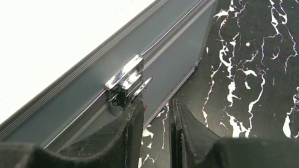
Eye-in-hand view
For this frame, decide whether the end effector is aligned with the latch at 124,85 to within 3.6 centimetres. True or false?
True
